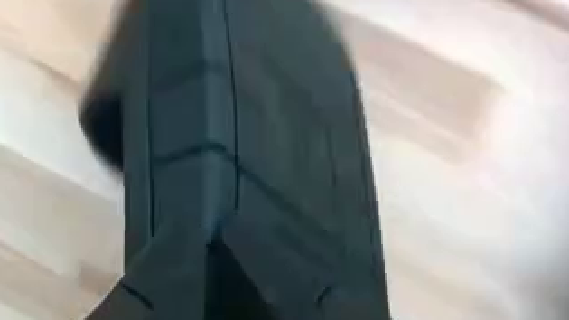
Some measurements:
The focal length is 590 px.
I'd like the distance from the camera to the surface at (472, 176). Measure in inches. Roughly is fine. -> From the lens, the surface at (472, 176) is about 11 inches away.
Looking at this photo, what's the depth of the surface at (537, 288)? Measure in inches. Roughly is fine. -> The camera is separated from the surface at (537, 288) by 11 inches.
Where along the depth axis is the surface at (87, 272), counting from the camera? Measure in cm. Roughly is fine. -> The depth of the surface at (87, 272) is 28 centimetres.
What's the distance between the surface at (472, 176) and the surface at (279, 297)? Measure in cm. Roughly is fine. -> The direct distance between the surface at (472, 176) and the surface at (279, 297) works out to 23 centimetres.
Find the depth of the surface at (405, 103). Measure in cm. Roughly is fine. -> The distance between the lens and the surface at (405, 103) is 29 centimetres.
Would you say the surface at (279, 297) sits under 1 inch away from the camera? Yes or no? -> No
